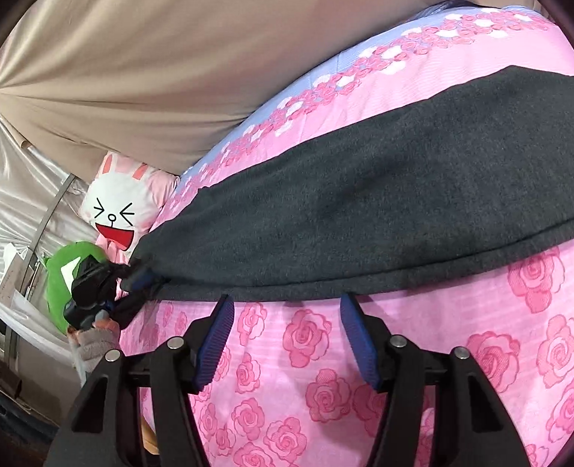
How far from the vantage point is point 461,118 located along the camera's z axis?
105 mm

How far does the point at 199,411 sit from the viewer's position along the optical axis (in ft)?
0.489

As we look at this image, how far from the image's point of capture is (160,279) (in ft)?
0.992

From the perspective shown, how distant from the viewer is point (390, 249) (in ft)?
0.374

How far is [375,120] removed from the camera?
16.7 cm

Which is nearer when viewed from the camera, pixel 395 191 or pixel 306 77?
pixel 395 191

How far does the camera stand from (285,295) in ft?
0.500

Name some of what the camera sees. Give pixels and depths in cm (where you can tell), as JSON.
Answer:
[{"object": "white bunny pillow", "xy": [115, 215], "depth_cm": 66.8}, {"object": "beige curtain", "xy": [138, 76], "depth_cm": 33.5}, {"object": "green plush", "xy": [60, 278]}]

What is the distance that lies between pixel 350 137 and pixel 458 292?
5.67 inches

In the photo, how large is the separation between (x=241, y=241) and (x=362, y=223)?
11.4 centimetres

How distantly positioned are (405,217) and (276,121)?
31.5cm

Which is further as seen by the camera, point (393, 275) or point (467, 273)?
point (393, 275)

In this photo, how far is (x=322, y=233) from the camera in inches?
6.03

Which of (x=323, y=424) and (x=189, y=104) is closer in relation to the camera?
(x=323, y=424)

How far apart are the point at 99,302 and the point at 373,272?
1.204 feet

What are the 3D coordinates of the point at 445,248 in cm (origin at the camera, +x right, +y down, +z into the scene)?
(7.7, 0.7, 9.3)

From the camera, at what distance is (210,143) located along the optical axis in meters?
0.615

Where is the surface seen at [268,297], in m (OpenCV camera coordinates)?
(-0.014, 0.046, 0.163)
